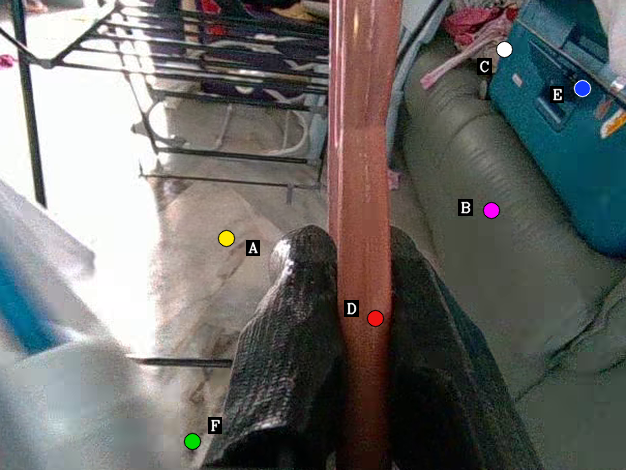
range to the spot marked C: 89.2 cm.
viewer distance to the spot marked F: 75.1 cm.
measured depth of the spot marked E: 64.6 cm.
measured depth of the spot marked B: 78.7 cm.
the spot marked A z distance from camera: 108.9 cm.
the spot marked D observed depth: 6.6 cm.
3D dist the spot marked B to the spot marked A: 63.7 cm.
